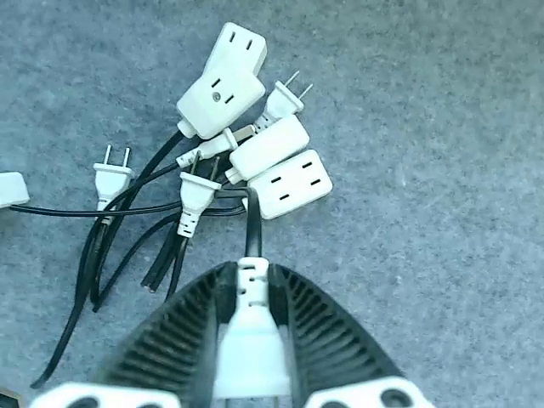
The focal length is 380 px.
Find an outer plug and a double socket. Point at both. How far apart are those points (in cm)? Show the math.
Outer plug: pixel (111, 174), depth ≈ 23.6 cm
Double socket: pixel (293, 182), depth ≈ 23.9 cm
Difference across the image ≈ 11.2 cm
Depth difference = 23.9 - 23.6 = 0.3 cm
Distance = sqrt(difference across the image^2 + depth difference^2) = sqrt(11.2^2 + 0.3^2) = 11.2 cm
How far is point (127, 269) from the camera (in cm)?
25.7
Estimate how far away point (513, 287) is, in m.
0.253
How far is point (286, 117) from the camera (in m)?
0.243
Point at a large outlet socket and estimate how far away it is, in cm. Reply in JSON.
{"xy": [223, 71], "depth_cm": 22.9}
